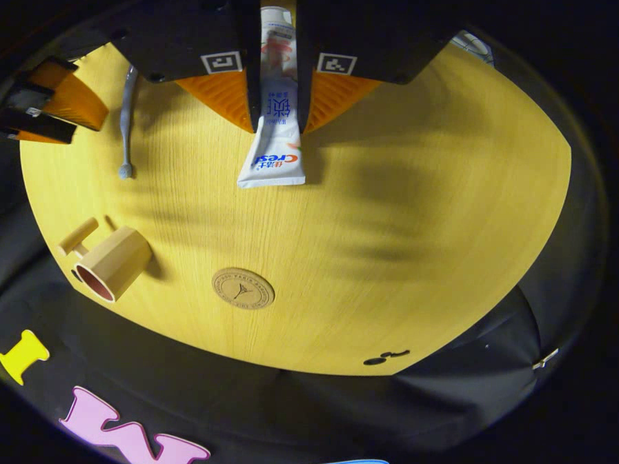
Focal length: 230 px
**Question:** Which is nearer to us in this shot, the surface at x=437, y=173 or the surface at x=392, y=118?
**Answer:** the surface at x=392, y=118

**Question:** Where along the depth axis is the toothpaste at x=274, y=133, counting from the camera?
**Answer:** 11.9 cm

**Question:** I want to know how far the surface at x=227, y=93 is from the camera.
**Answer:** 8.1 cm

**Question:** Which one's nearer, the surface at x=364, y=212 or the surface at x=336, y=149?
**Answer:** the surface at x=336, y=149

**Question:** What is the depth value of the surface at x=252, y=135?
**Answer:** 17.1 cm

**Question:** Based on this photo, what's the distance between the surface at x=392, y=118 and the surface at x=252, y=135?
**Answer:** 12.3 cm

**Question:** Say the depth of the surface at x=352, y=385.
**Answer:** 44.3 cm

